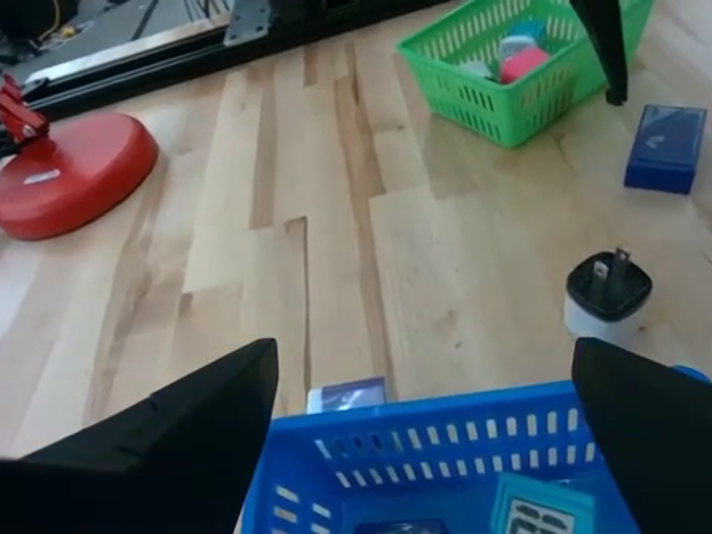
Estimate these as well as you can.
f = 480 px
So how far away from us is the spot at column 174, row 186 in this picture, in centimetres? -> 40.8
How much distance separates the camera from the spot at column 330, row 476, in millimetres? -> 192
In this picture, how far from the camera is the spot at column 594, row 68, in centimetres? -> 31.7
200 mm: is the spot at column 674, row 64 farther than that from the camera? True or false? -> True
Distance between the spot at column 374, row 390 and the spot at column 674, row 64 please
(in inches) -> 12.9
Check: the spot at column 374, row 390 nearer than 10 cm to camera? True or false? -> False
